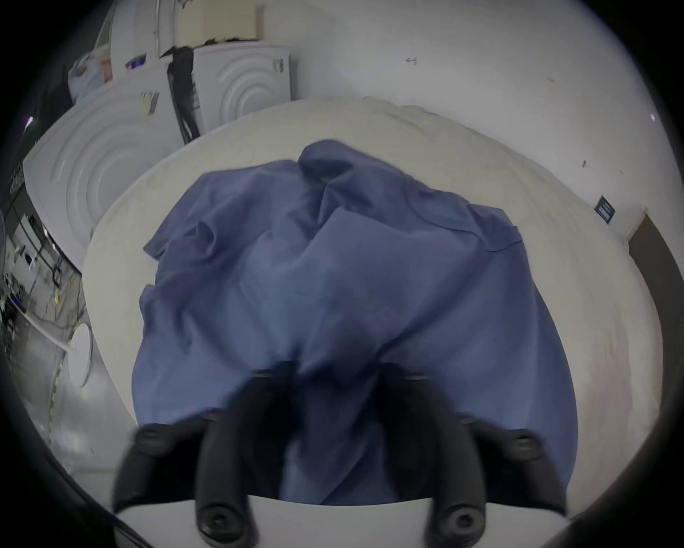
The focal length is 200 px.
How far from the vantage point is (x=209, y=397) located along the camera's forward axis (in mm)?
112

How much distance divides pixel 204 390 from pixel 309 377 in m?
0.09

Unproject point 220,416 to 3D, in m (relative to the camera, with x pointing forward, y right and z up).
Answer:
(0.065, -0.054, -0.063)

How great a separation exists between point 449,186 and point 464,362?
0.22 metres

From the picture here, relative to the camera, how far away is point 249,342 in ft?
0.46

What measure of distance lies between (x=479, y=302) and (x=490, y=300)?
0.01m

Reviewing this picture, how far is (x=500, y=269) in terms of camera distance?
0.17 m

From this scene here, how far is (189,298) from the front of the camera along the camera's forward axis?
0.15 meters

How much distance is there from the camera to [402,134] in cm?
35.1

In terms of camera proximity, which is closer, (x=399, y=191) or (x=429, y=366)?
(x=429, y=366)

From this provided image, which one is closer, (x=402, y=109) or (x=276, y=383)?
(x=276, y=383)

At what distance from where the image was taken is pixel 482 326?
0.474 ft

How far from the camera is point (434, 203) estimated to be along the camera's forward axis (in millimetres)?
199

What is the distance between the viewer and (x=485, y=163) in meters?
0.32

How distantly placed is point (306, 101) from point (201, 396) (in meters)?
0.91

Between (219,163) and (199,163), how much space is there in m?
0.07

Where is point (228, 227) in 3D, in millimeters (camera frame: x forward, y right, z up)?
(182, -115, 48)

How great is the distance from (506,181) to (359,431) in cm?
45.5

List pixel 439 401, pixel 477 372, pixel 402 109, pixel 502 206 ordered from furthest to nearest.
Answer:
pixel 402 109
pixel 502 206
pixel 477 372
pixel 439 401

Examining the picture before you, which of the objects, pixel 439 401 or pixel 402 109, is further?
pixel 402 109

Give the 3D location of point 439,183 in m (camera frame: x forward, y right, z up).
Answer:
(0.234, 0.129, 0.123)

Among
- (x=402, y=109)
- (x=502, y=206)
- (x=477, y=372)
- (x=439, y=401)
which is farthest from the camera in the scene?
(x=402, y=109)

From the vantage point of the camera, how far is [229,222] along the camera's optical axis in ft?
0.60
